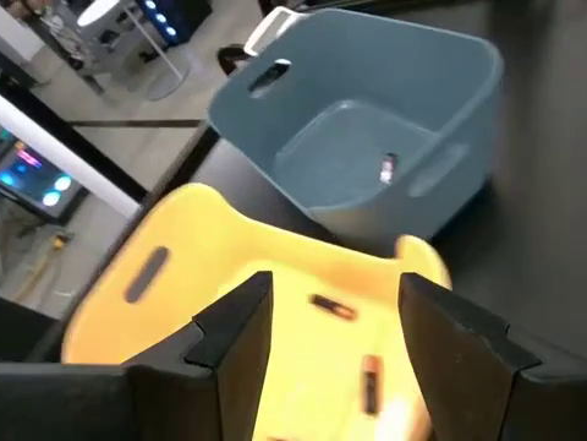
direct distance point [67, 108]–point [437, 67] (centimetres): 457
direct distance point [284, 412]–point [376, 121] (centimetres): 33
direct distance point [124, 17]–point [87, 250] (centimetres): 235
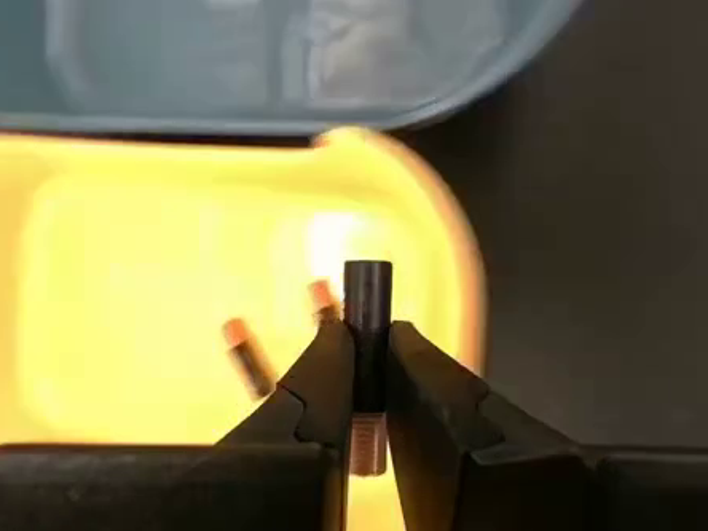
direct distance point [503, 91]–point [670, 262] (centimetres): 10
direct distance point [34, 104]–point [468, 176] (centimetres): 24
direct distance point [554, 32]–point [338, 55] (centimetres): 10
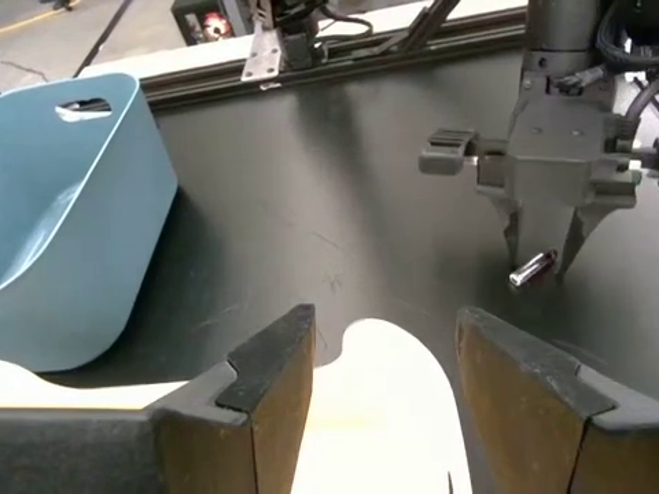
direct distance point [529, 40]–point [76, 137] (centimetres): 45
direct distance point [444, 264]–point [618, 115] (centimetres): 16
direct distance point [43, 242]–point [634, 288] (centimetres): 56
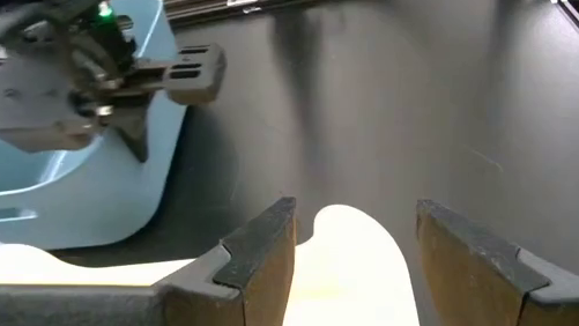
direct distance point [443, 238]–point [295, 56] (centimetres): 45
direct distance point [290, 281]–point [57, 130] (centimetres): 19
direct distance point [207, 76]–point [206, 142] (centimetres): 18
